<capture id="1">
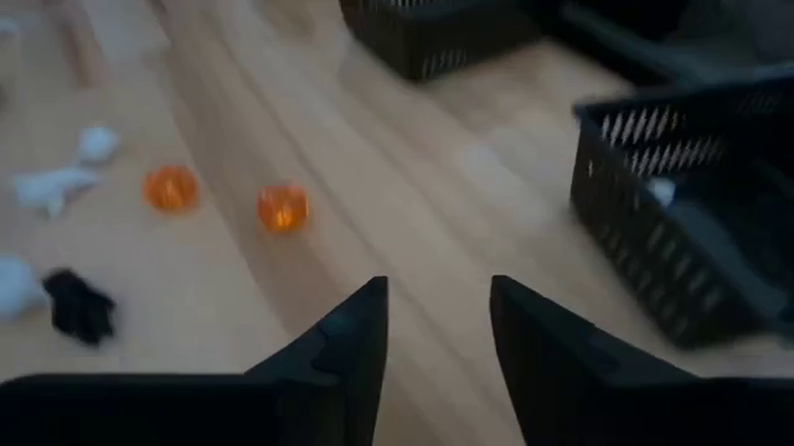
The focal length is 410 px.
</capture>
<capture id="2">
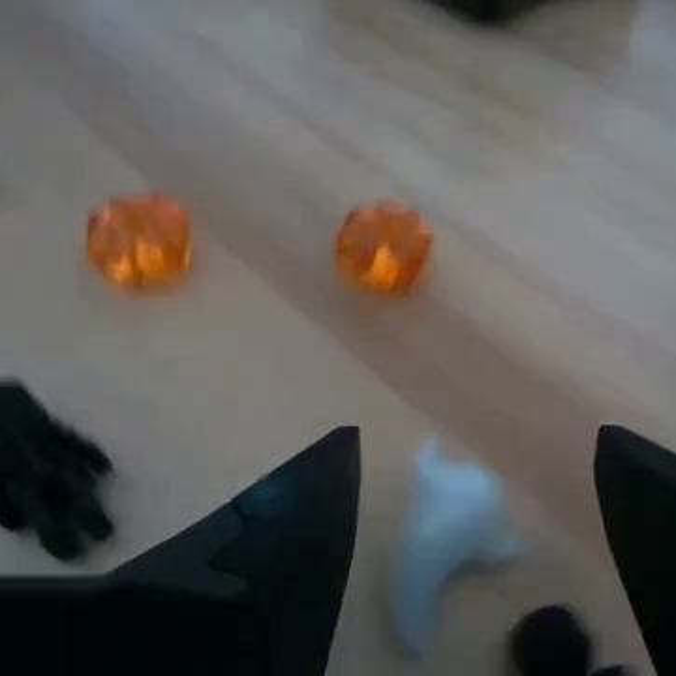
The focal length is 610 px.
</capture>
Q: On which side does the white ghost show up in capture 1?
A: left
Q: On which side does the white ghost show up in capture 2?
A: right
